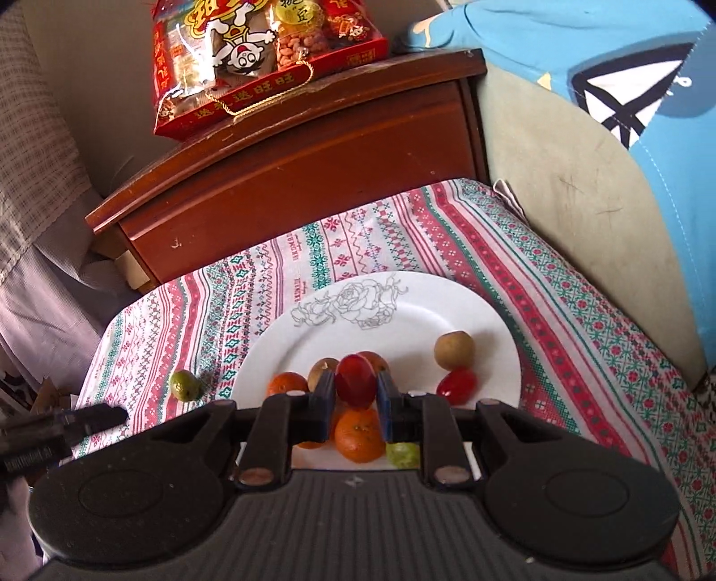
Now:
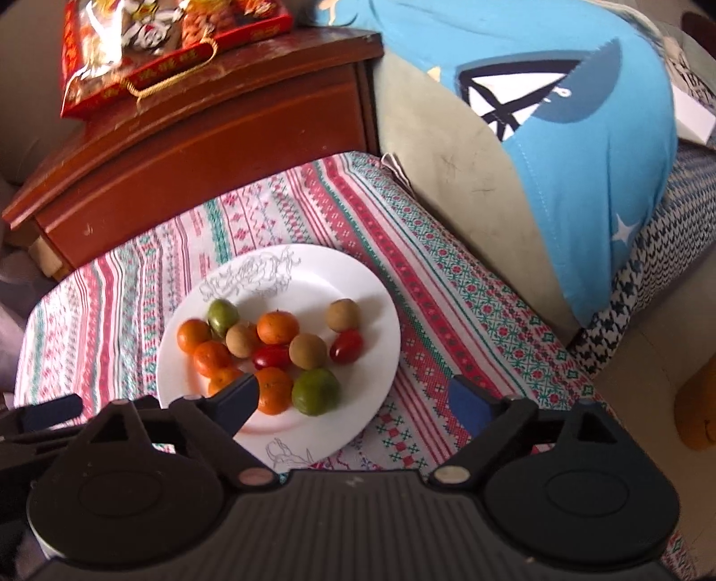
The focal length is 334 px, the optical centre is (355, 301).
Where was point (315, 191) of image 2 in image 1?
[423, 218]
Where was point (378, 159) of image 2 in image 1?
[489, 187]
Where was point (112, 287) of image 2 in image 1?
[198, 305]
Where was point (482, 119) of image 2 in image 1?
[603, 125]
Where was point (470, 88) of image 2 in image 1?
[586, 92]
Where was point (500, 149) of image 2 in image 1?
[627, 158]
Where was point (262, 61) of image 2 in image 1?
[363, 74]
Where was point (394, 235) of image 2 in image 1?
[512, 266]
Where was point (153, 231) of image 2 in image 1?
[247, 252]
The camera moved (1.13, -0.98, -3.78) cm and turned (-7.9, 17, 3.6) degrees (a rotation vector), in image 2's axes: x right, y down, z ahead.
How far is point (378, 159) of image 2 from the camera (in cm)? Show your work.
Match in image 1: (489, 187)
Lens distortion: too large to triangulate
Depth ~ 42.0 cm
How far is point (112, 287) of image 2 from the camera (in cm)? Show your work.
Match in image 1: (198, 305)
Lens distortion: too large to triangulate
Depth ~ 34.4 cm
